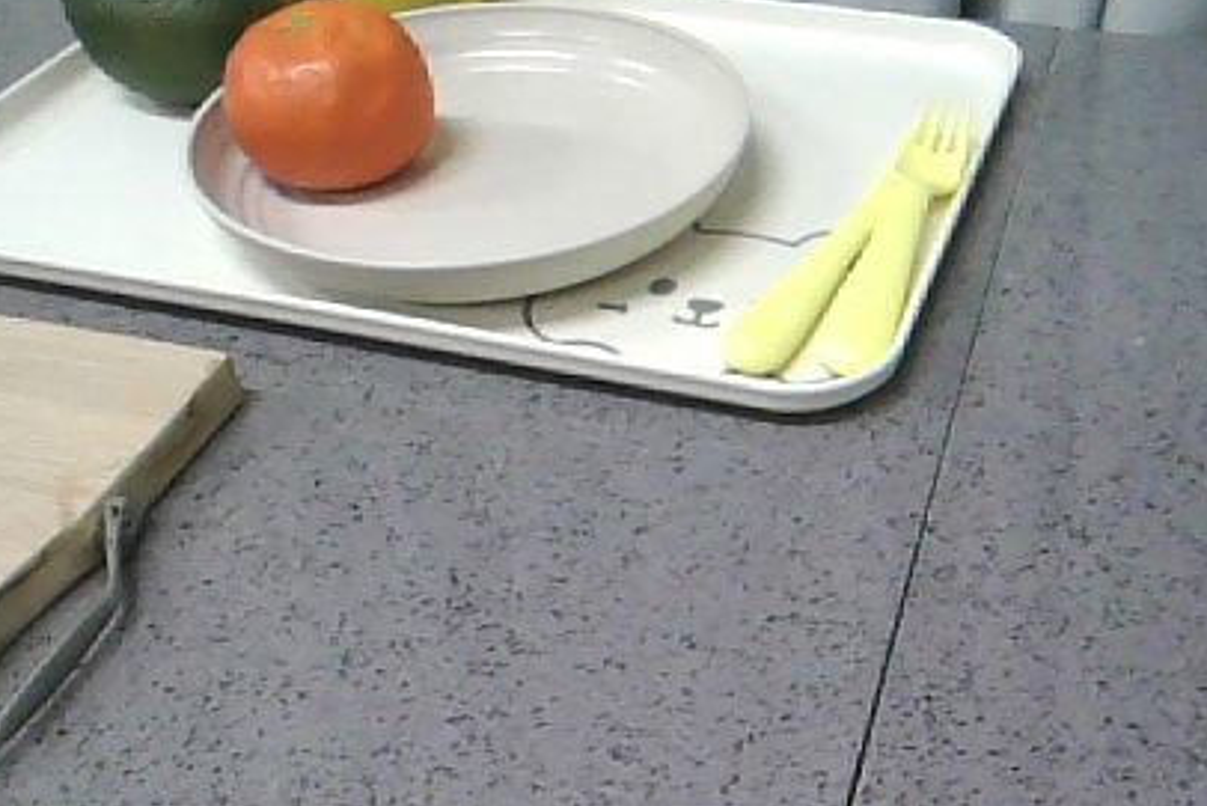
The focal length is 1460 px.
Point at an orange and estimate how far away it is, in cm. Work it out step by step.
Position in the image: (331, 81)
Endpoints: (231, 127), (426, 62)
Span in pixels = √((426 − 231)² + (127 − 62)²) = 206 px
Physical span ≈ 7.1 cm
Distance = focal length × physical span ÷ span in pixels = 1460 × 7.1 ÷ 206 = 50.3 cm
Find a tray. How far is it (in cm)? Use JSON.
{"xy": [60, 182], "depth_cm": 55.3}
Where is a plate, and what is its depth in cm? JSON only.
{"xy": [596, 126], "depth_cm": 58.1}
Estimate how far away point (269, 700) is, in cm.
36.9
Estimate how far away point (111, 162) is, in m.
0.563
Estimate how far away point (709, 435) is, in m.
0.443
